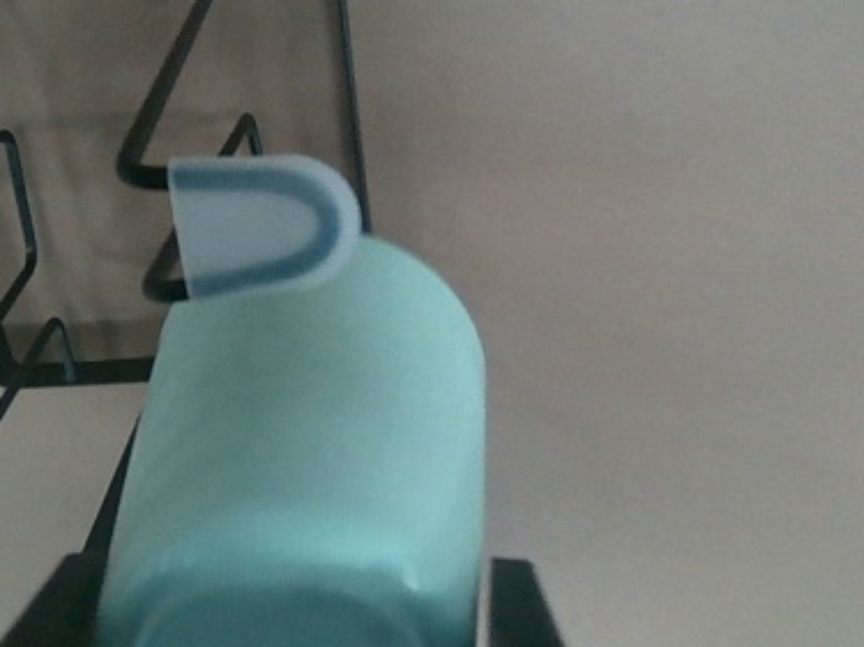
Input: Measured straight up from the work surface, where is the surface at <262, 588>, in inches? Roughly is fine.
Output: 7 inches
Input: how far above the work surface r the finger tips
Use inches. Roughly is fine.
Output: 6 inches
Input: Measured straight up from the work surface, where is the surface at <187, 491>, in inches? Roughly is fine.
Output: 6 inches
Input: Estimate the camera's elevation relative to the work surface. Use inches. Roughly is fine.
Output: 10 inches
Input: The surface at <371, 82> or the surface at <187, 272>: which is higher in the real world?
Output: the surface at <187, 272>
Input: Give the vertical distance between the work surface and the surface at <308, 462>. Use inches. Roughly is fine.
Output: 6 inches
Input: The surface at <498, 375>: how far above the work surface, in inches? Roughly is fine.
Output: 0 inches
